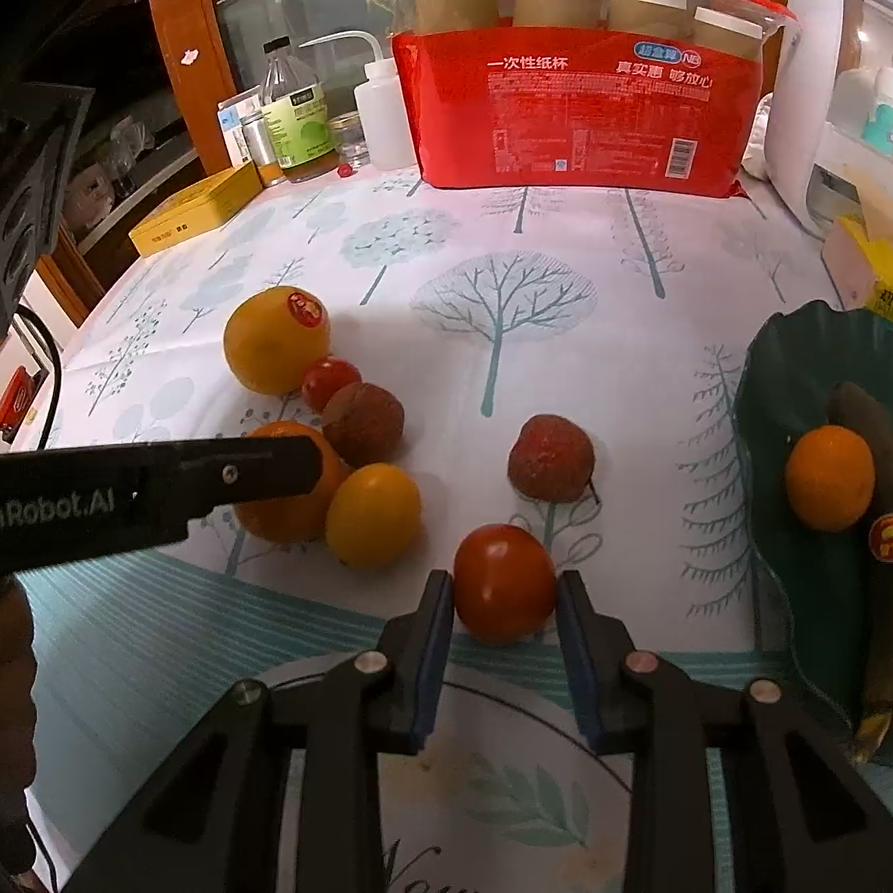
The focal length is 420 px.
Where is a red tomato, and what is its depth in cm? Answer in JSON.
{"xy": [503, 581], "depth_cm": 11.2}
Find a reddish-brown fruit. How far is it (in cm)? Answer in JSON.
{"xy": [550, 456], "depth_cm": 13.4}
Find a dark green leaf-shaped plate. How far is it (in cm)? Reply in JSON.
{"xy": [810, 343], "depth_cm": 16.5}
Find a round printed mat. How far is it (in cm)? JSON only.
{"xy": [502, 789], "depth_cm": 10.6}
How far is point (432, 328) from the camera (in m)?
0.204
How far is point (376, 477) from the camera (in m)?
0.131
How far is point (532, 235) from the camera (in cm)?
24.5
